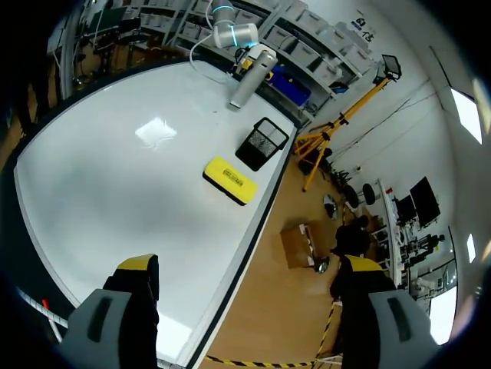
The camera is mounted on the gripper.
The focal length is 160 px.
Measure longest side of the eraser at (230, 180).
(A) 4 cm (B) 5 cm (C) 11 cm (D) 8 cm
(C) 11 cm
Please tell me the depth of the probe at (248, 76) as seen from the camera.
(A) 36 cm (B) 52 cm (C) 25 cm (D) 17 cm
(A) 36 cm
